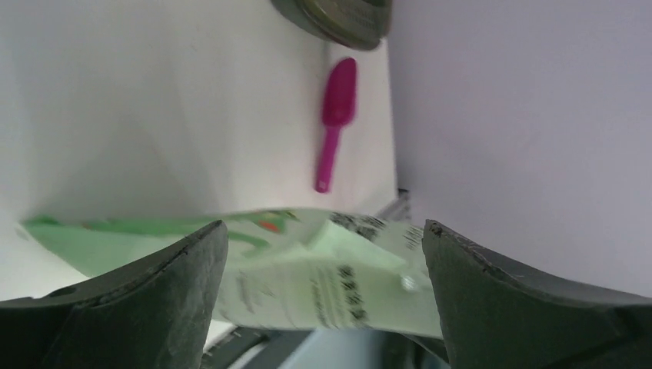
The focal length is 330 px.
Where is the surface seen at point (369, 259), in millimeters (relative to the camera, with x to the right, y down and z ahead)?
(33, 58, 258)

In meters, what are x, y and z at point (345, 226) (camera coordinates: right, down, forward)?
(0.014, 0.033, 0.265)

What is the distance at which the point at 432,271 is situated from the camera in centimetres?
13.4

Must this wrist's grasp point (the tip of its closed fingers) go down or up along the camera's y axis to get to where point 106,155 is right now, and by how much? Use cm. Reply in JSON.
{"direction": "up", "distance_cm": 4.6}

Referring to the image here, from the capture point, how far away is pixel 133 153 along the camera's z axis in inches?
12.98

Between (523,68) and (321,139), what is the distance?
44.7 centimetres

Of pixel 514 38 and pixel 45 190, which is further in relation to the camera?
pixel 514 38

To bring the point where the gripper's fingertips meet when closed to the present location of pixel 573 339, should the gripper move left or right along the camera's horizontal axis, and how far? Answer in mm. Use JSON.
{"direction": "right", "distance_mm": 45}

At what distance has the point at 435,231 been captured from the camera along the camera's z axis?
0.429ft

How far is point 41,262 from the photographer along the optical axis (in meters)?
0.277

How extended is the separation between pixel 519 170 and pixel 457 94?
0.715 feet

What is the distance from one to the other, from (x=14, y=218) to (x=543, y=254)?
0.900 metres

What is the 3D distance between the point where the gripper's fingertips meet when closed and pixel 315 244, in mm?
109

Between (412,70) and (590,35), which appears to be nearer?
(590,35)

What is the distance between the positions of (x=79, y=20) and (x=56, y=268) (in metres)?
0.218

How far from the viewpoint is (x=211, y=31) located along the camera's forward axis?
38.9cm

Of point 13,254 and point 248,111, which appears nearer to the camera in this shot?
point 13,254

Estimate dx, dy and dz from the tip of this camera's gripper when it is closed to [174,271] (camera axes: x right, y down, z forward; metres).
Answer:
(-0.043, 0.007, -0.054)

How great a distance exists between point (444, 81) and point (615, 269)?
53.6 cm

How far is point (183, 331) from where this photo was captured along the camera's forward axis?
0.102 m

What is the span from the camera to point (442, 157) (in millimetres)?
821

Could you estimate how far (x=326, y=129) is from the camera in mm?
562

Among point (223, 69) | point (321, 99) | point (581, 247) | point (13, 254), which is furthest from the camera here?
point (581, 247)

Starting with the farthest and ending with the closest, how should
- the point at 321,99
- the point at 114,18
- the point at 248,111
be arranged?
the point at 321,99 → the point at 248,111 → the point at 114,18

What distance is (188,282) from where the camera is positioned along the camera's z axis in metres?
0.106

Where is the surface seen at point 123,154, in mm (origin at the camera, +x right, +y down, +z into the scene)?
(-201, -31, 323)

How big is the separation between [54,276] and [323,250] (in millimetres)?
238
